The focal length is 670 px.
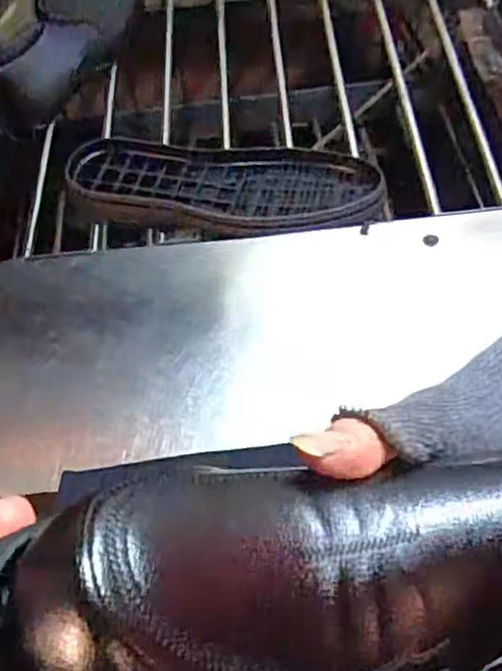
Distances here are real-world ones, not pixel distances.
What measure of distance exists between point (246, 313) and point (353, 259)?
0.10 meters

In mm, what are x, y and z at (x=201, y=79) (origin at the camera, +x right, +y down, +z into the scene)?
(-72, -364, 967)

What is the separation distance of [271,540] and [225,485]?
2.2 cm

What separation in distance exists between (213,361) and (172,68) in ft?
1.89

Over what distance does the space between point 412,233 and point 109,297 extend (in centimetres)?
26.3

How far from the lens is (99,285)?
567 millimetres

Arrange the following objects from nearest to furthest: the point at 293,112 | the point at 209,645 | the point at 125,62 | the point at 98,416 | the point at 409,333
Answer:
the point at 209,645 → the point at 98,416 → the point at 409,333 → the point at 125,62 → the point at 293,112

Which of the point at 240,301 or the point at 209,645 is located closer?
the point at 209,645

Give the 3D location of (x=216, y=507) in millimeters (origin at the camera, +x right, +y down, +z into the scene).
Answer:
(-11, 54, 210)

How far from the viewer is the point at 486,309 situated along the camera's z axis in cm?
55.2

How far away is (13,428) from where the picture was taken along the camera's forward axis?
0.50m

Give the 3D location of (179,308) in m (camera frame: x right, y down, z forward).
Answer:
(-0.059, -0.022, 0.553)

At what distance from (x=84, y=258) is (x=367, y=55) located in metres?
0.59

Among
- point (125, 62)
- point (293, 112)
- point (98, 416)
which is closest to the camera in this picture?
point (98, 416)

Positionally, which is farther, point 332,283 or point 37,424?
point 332,283

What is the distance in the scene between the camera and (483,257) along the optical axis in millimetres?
571

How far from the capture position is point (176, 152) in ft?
2.17

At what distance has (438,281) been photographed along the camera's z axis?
0.57 m

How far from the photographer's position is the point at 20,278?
1.897ft

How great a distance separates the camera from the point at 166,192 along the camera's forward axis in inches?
25.37

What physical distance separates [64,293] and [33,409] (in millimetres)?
108

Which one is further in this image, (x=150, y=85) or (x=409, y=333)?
(x=150, y=85)

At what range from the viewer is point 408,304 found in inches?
22.08
